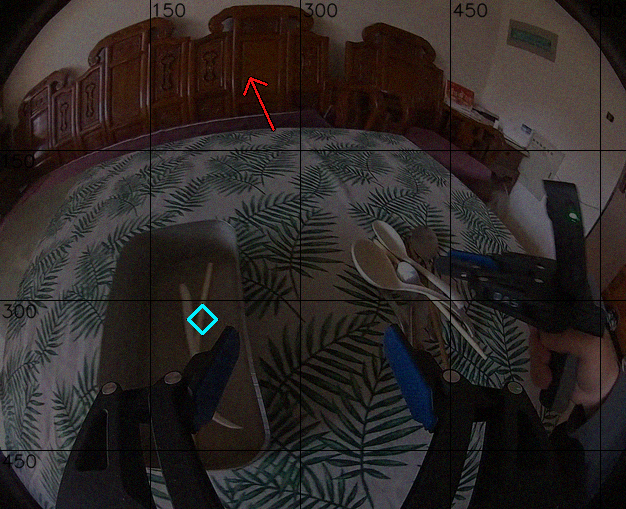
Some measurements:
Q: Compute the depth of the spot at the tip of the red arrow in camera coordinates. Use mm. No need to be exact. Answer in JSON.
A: {"answer_mm": 863}
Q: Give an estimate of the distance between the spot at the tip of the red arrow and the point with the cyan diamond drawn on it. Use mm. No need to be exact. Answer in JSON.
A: {"answer_mm": 1169}
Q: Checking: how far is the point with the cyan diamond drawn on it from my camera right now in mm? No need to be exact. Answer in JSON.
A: {"answer_mm": 201}
